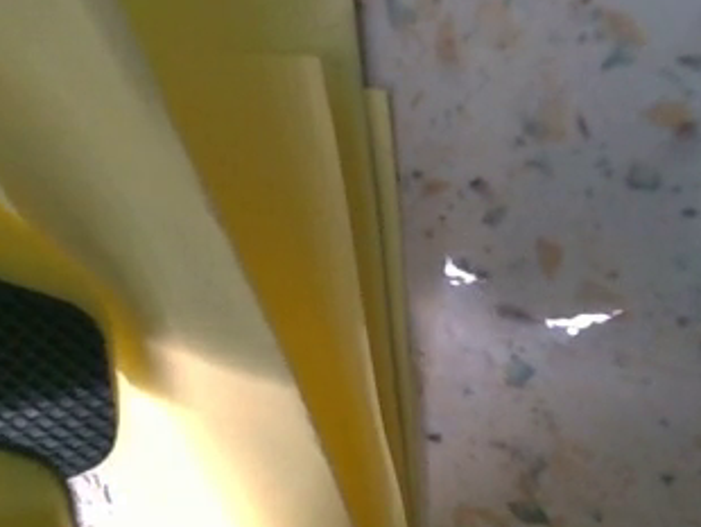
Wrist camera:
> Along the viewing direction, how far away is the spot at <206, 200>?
about 78 millimetres
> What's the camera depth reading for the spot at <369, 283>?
about 69 millimetres
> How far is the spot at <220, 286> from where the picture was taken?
about 80 millimetres
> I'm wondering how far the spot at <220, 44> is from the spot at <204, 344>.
about 29 millimetres
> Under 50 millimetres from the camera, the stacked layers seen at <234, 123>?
no
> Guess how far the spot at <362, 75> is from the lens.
about 64 millimetres
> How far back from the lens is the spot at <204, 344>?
about 85 millimetres
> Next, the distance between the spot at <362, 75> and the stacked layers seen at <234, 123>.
about 14 millimetres
